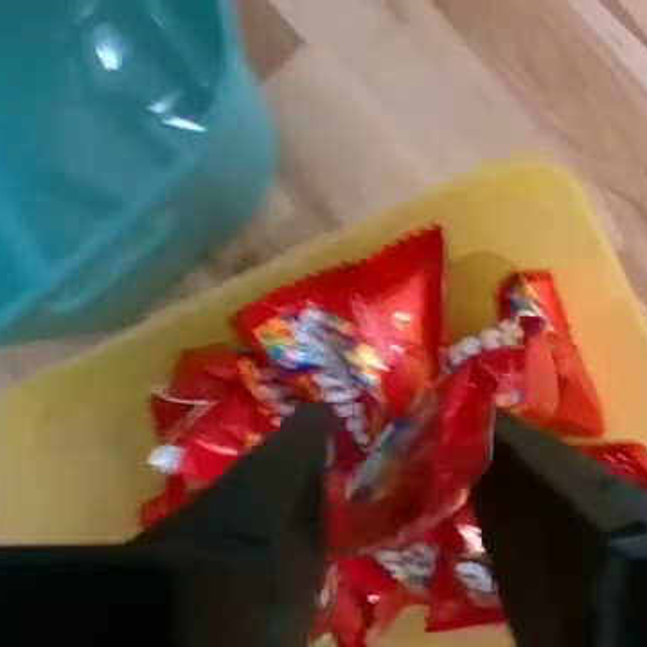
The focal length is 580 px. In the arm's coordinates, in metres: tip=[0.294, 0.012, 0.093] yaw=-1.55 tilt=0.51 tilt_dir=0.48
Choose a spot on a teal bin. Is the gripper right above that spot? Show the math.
Teal bin: pixel (47, 126)
Where the gripper would land: (449, 402)
Error right in the image ≈ -0.167 m
Error up in the image ≈ 0.115 m
Image right, in the arm's axes = (cos(yaw), sin(yaw)) = (cos(-1.55), sin(-1.55)) = (0.021, -1.000)
Image up, in the arm's axes = (-sin(yaw), cos(yaw)) = (1.000, 0.021)
Move = error right · image right + error up · image up = -0.167 · (0.021, -1.000) + 0.115 · (1.000, 0.021) = (0.111, 0.169) m
Target = tip + move = (0.294, 0.012) + (0.111, 0.169) = (0.405, 0.181) m
Length of the move = √(0.111² + 0.169²) = 0.202 m
Lined up (within 0.02 m)? 0.202 ≥ 0.02, so no
